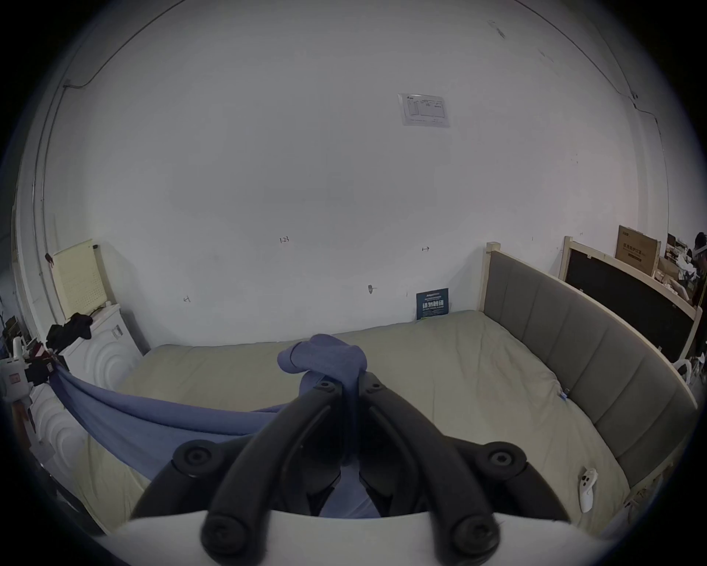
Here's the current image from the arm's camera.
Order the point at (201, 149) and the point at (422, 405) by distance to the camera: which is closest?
Closer: the point at (422, 405)
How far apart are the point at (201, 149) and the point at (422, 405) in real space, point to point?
It comes to 129.9 cm.
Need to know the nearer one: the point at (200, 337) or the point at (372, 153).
The point at (372, 153) is nearer the lens.
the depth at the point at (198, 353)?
I'd say 86.1 cm.
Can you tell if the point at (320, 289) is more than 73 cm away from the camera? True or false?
True.
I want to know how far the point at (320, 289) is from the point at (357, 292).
approx 16.9 cm
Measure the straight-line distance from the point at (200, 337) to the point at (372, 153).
Approximately 127.9 cm.
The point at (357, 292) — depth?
It's 93.9 cm away.
